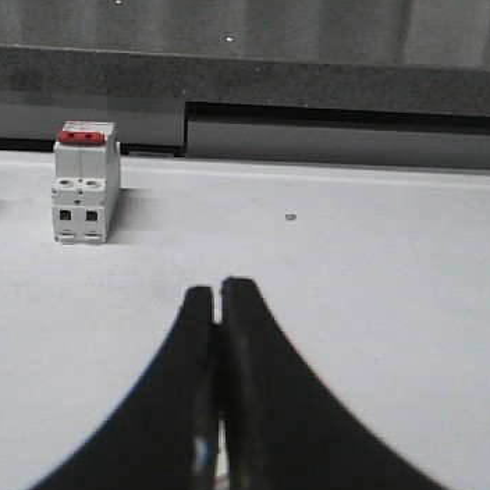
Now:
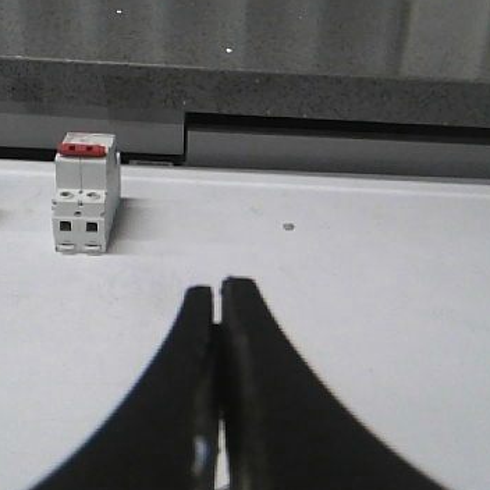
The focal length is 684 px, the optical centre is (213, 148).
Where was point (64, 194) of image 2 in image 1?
[63, 182]
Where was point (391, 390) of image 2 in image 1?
[395, 378]
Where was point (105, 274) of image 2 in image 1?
[105, 264]
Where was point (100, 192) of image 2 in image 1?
[100, 181]
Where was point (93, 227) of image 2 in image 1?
[93, 216]
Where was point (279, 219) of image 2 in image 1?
[281, 210]
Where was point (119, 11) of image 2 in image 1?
[118, 1]
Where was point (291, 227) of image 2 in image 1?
[293, 218]
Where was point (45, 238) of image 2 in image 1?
[44, 228]
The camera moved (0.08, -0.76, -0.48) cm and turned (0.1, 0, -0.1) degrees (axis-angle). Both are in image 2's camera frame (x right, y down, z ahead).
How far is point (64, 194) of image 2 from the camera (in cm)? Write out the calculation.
In image 1: (63, 182)
Lens distortion: small
Without the rotation = (63, 182) rotated by (-0.1, 0, 0.1) degrees = (63, 183)
Disparity in y = 183 - 194 = -11 px
Pixels from centre = 183 - 148 = 35 px
Depth = (focal length * move down - pixels from centre * move ahead) / disparity = (684 * (-0.76) - 35 * (-0.48)) / (-11) = (-519.84 - (-16.8)) / (-11) = -503.04 / (-11) = 45.7 cm
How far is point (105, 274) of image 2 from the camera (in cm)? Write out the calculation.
In image 1: (105, 264)
Lens distortion: small
Without the rotation = (105, 264) rotated by (-0.1, 0, 0.1) degrees = (105, 265)
Disparity in y = 265 - 274 = -9 px, too small to triangulate
Estimated depth ≈ 45.4 cm
